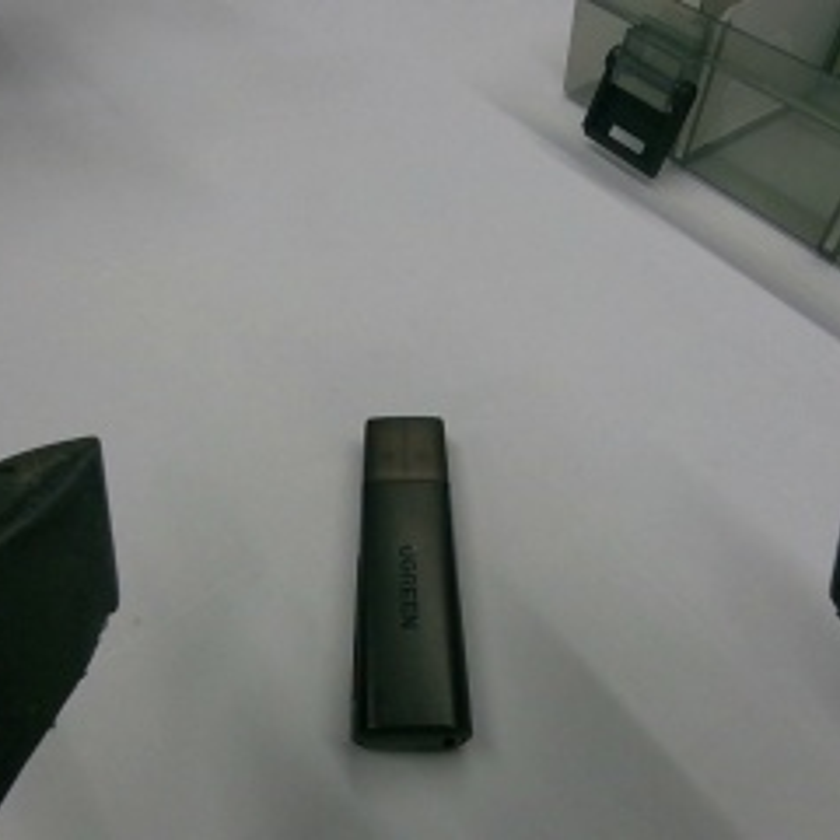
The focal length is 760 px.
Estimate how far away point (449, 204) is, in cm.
20.6
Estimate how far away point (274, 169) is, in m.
0.216
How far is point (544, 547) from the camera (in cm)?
14.3
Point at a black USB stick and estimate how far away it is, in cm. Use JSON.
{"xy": [411, 701], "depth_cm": 11.7}
